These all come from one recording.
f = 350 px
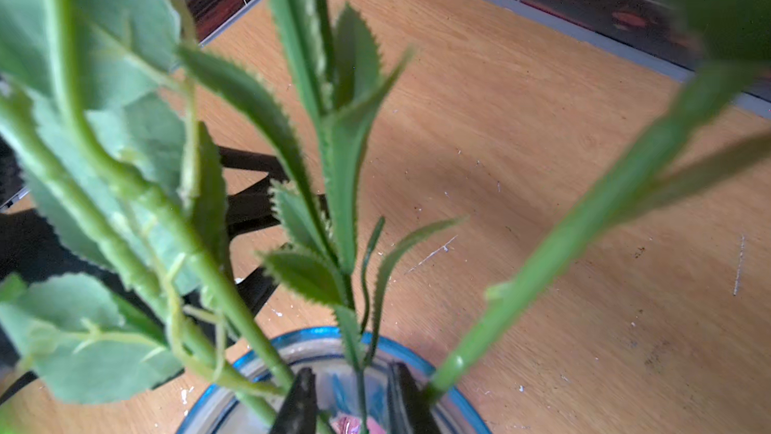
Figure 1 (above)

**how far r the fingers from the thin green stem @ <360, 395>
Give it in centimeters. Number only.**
3.5

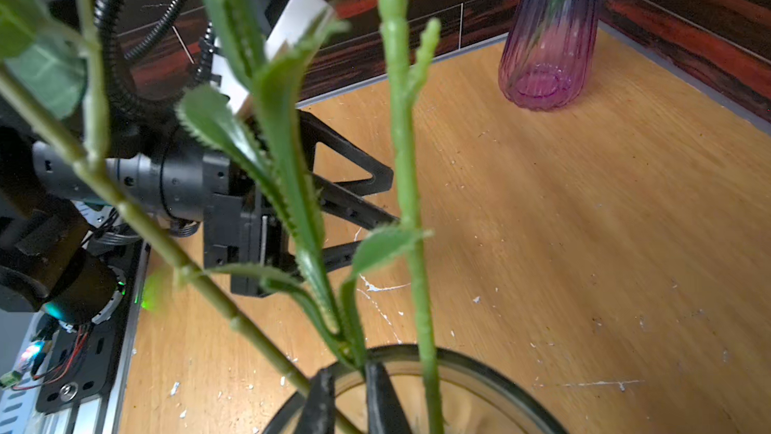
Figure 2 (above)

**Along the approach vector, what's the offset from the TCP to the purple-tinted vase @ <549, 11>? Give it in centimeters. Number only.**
36.8

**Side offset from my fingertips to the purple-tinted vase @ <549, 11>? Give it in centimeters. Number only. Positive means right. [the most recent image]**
22.7

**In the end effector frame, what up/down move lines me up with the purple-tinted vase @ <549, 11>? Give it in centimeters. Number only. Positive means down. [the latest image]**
-7.6

